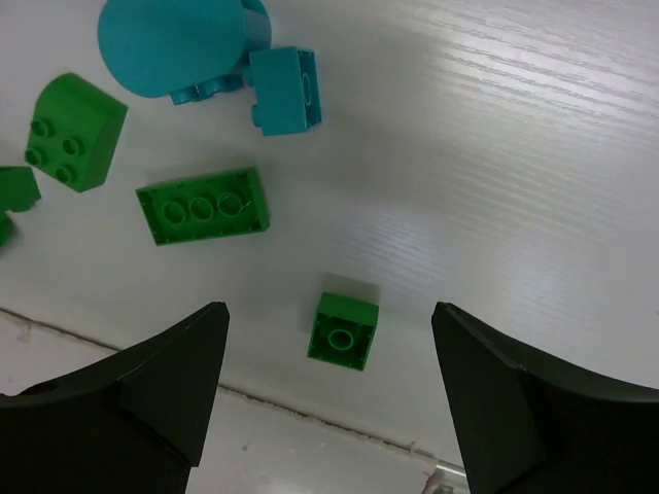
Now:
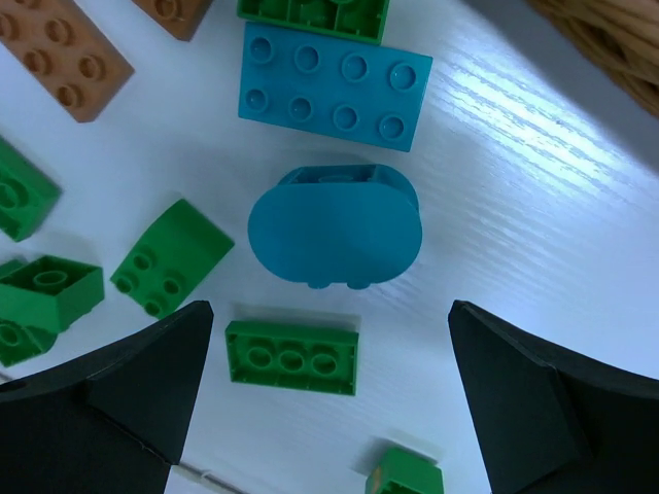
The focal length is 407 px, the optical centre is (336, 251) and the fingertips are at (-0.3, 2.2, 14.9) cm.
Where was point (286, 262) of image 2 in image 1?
[143, 71]
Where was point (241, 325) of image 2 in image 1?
[152, 185]
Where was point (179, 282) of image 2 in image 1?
[76, 141]
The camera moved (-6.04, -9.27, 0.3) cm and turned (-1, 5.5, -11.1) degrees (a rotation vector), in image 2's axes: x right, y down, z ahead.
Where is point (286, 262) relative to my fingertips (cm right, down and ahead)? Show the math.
Same point in image 1: (143, 71)
Lens distortion: small
Corrected for the turn = (143, 71) rotated by (1, -5.5, 11.1) degrees = (133, 14)
Parallax in y = 14 - 262 = -248 px
Pixels from centre = 14 - 251 = -237 px
Depth = (focal length × move down - pixels from centre × move ahead) / parallax = (407 × (-9.27) - (-237) × 0.3) / (-248) = (-3772.89 - (-71.1)) / (-248) = -3701.79 / (-248) = 14.9 cm
Right of the camera = (x - centre x) × depth / focal length = (286 - 336) × 14.9 / 407 = -1.8 cm
Down from the camera = (y - centre y) × depth / focal length = (262 - 251) × 14.9 / 407 = 0.4 cm
From the fingertips = (right, down, depth) - fingertips = (-1.8, 0.4, 14.9) - (-0.3, 2.2, 14.9) = (-1.5, -1.8, 0.0) cm
If I closed now, would that point be between the fingertips? maybe
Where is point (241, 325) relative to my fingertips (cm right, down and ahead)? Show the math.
Same point in image 1: (152, 185)
Lens distortion: small
Corrected for the turn = (152, 185) rotated by (1, -5.5, 11.1) degrees = (120, 134)
Parallax in y = 134 - 325 = -191 px
Pixels from centre = 134 - 251 = -117 px
Depth = (focal length × move down - pixels from centre × move ahead) / parallax = (407 × (-9.27) - (-117) × 0.3) / (-191) = (-3772.89 - (-35.1)) / (-191) = -3737.79 / (-191) = 19.6 cm
Right of the camera = (x - centre x) × depth / focal length = (241 - 336) × 19.6 / 407 = -4.6 cm
Down from the camera = (y - centre y) × depth / focal length = (325 - 251) × 19.6 / 407 = 3.6 cm
From the fingertips = (right, down, depth) - fingertips = (-4.6, 3.6, 19.6) - (-0.3, 2.2, 14.9) = (-4.3, 1.4, 4.7) cm
If I closed now, would that point be between the fingertips? no
